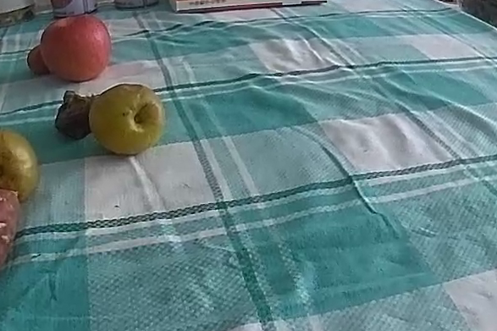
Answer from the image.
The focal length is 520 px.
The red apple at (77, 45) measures 6.5 cm across.
